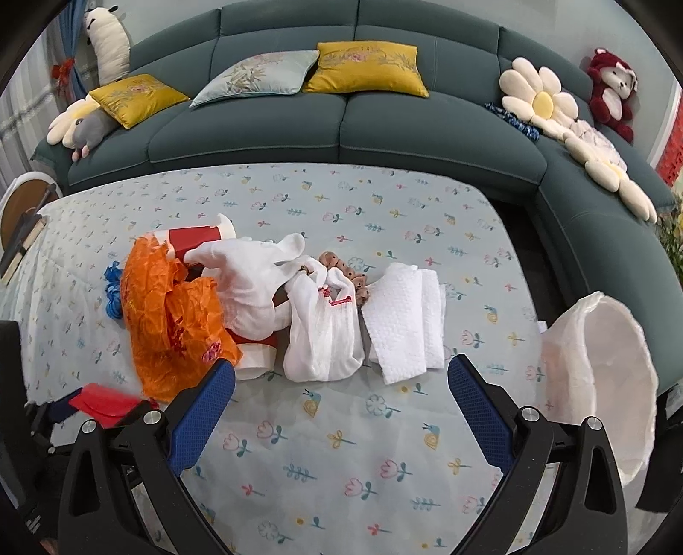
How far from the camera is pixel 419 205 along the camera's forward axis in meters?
0.323

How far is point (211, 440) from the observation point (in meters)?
0.163

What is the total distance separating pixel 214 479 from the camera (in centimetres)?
14.5

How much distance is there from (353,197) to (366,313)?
17.7 centimetres

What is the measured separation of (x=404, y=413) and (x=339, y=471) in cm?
6.6

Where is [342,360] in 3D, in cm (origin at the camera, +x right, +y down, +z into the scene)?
(0.0, 5.4, 19.0)

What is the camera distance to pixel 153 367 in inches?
6.80

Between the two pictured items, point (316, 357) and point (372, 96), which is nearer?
point (316, 357)

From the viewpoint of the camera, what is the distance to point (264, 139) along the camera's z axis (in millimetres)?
664

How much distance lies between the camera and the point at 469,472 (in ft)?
0.501

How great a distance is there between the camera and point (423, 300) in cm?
22.6

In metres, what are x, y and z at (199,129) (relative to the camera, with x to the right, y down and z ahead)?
(-0.464, -0.507, 0.649)

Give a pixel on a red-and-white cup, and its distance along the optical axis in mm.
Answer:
(196,239), 207 mm

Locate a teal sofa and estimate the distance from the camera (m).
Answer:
(384, 120), 0.637 m

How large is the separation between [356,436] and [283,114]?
80.2 cm

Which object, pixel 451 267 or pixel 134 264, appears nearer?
pixel 134 264

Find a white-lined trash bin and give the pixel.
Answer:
(606, 384)

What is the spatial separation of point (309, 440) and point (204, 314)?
0.116 metres

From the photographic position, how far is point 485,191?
0.759m

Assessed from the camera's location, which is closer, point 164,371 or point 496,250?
point 164,371
